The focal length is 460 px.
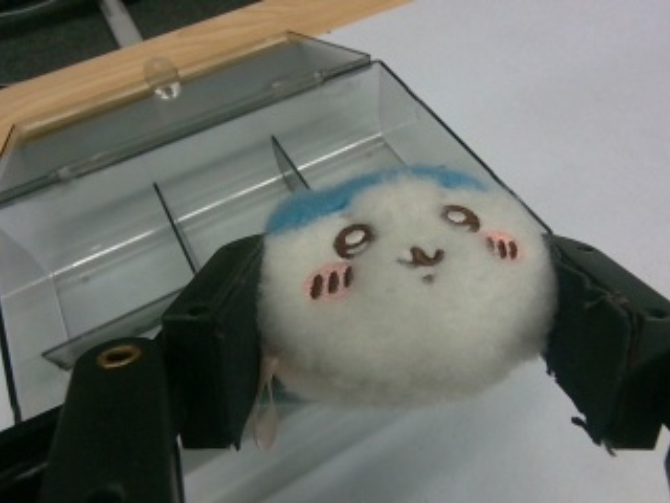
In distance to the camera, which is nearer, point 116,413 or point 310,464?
point 116,413

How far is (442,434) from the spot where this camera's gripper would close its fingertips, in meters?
0.085

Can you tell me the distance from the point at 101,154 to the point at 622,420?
7.97 inches

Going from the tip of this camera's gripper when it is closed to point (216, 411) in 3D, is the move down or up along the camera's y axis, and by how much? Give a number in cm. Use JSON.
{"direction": "down", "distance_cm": 1.7}

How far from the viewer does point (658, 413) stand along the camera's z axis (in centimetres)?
6.6

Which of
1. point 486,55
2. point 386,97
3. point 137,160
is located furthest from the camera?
point 486,55

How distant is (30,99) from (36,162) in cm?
10.4

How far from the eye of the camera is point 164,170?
0.704 feet

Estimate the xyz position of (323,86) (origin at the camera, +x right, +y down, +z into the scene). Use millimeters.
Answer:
(-5, -79, 218)

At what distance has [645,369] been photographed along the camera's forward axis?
6.4 cm

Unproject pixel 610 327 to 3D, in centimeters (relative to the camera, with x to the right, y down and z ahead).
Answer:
(4.2, 1.2, 6.7)

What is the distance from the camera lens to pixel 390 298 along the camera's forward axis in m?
0.069

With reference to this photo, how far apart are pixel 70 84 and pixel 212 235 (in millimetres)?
197

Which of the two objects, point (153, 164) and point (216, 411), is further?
point (153, 164)

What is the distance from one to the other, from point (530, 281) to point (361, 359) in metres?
0.031

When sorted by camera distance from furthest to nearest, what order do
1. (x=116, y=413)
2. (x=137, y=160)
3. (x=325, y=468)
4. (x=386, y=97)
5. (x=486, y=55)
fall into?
1. (x=486, y=55)
2. (x=386, y=97)
3. (x=137, y=160)
4. (x=325, y=468)
5. (x=116, y=413)

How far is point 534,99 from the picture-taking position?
26.7 cm

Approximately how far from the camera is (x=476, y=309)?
0.068 m

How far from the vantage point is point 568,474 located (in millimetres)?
157

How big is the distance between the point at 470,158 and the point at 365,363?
0.139m

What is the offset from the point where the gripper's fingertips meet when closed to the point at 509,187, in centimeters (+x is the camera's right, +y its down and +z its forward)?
(7.5, -4.1, 11.8)

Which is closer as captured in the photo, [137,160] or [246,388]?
[246,388]

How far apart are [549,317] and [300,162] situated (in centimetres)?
18.4

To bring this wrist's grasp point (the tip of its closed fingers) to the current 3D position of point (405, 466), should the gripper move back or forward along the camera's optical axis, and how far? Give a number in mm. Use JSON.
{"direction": "forward", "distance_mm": 50}

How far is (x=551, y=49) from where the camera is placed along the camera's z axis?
0.294 meters

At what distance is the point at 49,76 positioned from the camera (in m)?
0.334

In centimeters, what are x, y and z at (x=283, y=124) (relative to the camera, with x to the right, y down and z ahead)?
(-2.5, -6.3, 22.7)
